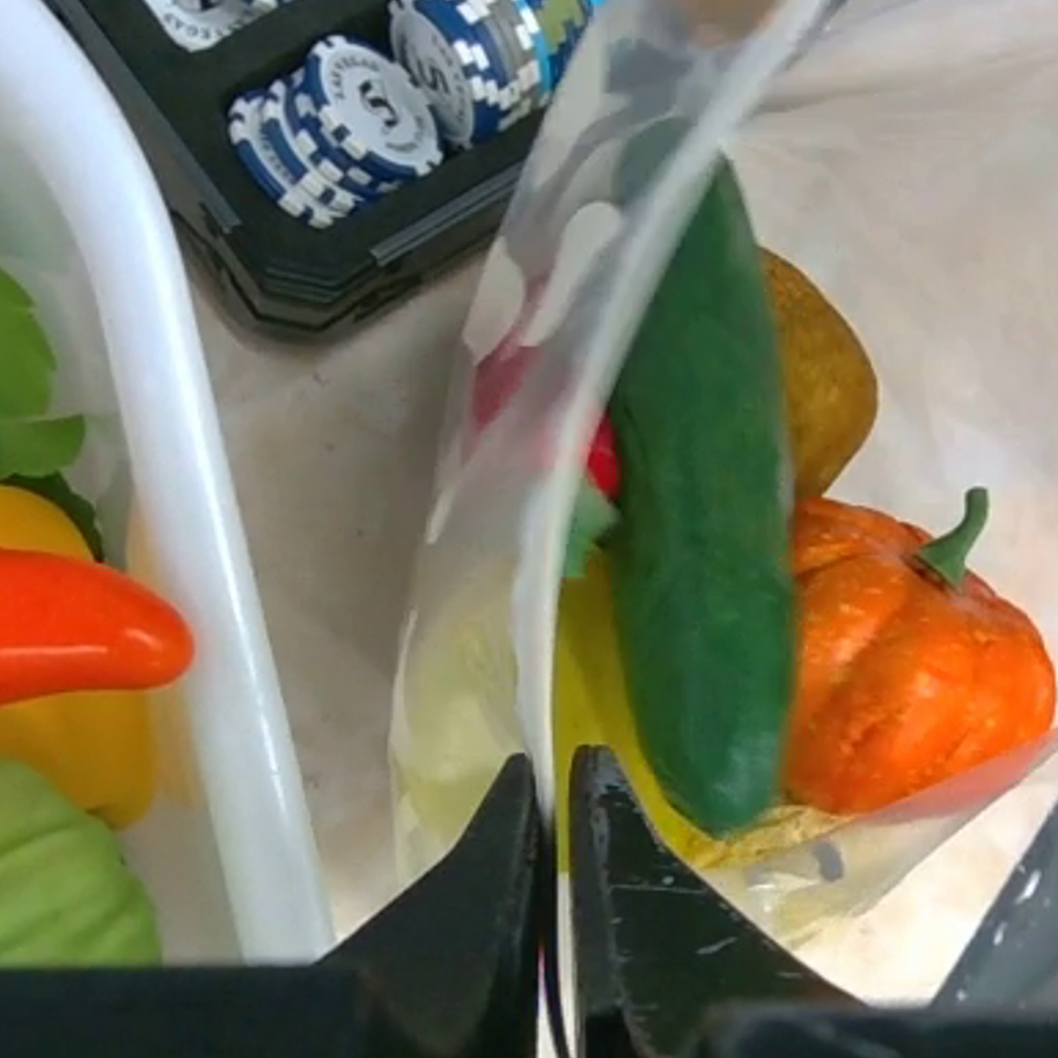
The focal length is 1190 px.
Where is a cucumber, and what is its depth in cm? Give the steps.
Pixel: (693, 545)
Edge pixels: (621, 501), (788, 496)
Size in the image = √((788 - 621)² + (501 - 496)²) = 167 px
Actual size ≈ 3.2 cm
Depth = focal length · actual size / size in the image = 1190 · 3.2 / 167 = 22.8 cm
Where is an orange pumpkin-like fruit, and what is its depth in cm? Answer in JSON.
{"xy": [919, 655], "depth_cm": 24.0}
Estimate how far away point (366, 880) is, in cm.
32.2
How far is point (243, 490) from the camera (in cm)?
32.4
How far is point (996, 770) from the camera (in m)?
0.25
